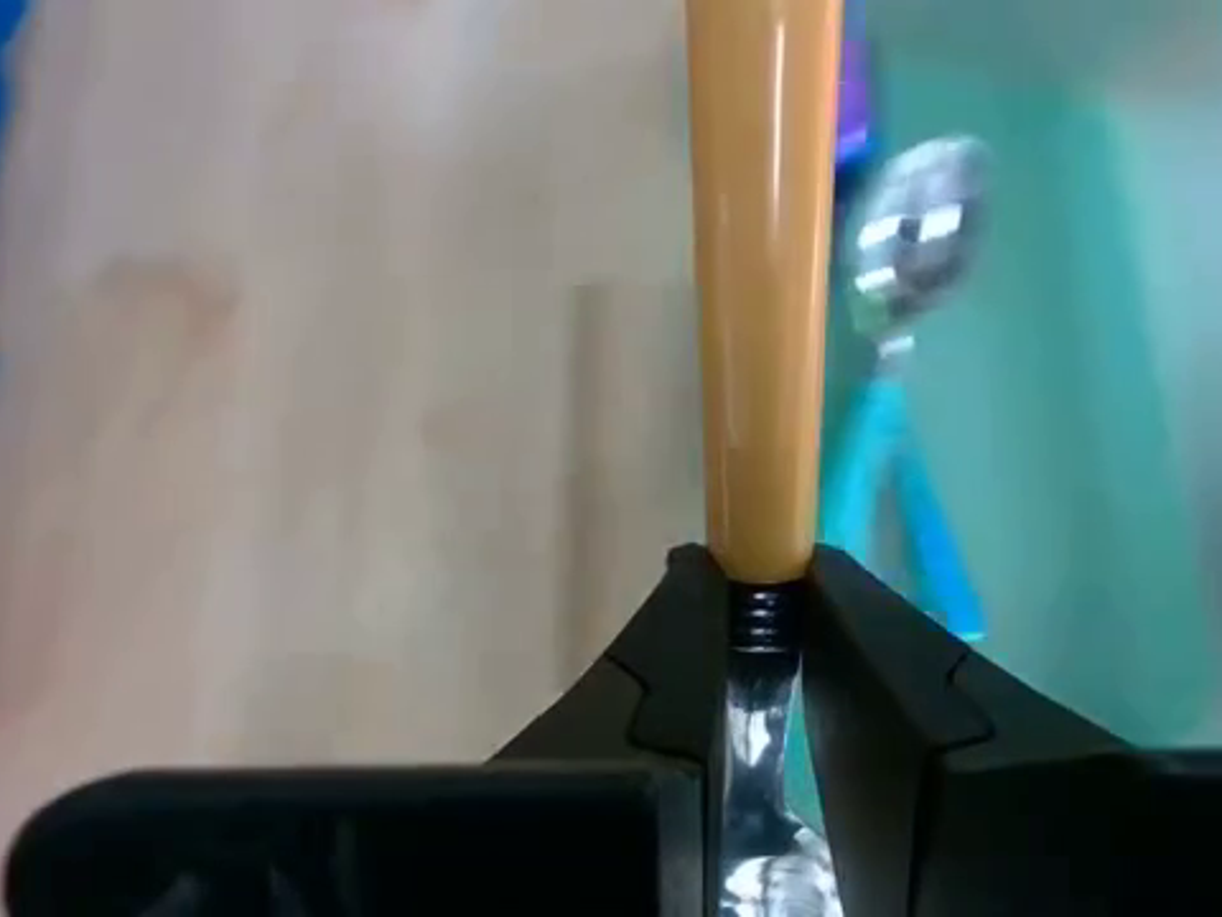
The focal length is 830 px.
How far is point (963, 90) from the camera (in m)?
0.289
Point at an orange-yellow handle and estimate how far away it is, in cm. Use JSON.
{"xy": [762, 42], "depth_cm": 9.1}
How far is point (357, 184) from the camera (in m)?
0.228
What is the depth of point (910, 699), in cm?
6.7
